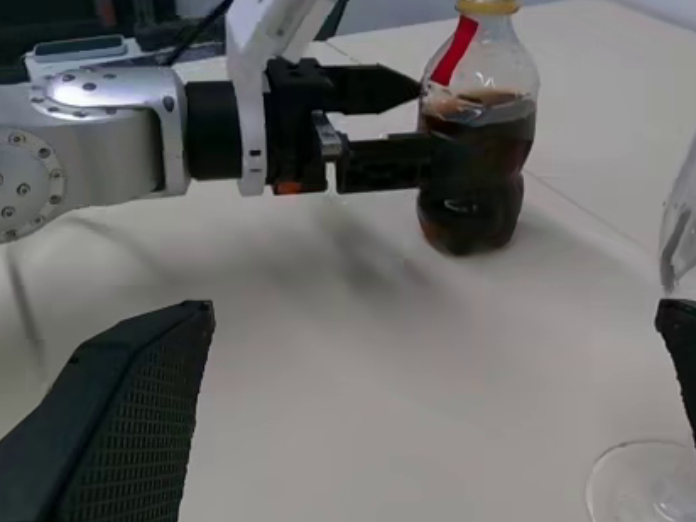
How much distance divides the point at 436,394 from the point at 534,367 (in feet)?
0.173

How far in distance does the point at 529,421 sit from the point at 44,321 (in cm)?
25.5

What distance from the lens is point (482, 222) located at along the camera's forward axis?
0.375 metres

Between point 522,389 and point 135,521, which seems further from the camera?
point 522,389

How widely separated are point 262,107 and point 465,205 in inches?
4.94

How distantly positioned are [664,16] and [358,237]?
56.7 centimetres

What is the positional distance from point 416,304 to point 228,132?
0.442ft

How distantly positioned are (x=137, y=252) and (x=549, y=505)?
272 mm

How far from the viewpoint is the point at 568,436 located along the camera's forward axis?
0.956ft

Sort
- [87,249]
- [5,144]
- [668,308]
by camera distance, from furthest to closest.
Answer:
1. [87,249]
2. [5,144]
3. [668,308]

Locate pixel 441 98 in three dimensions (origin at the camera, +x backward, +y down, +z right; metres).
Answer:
(-0.345, -0.084, 0.049)

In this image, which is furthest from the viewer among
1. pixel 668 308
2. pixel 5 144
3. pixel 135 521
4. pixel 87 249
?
pixel 87 249

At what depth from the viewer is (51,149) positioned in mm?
285

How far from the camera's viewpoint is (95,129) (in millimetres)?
293

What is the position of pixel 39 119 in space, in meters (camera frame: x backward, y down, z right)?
(-0.282, -0.060, -0.129)

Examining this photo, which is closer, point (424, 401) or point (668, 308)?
point (668, 308)

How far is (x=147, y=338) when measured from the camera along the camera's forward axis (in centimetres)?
8.0

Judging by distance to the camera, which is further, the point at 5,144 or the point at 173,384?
the point at 5,144

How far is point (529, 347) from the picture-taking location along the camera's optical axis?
1.106 feet

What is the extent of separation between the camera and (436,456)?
28.5cm

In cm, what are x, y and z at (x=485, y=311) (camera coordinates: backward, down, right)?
(-35.9, 2.7, 7.5)

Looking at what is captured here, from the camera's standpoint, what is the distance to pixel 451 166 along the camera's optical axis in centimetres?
35.3

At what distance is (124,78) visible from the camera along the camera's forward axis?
30.9 centimetres
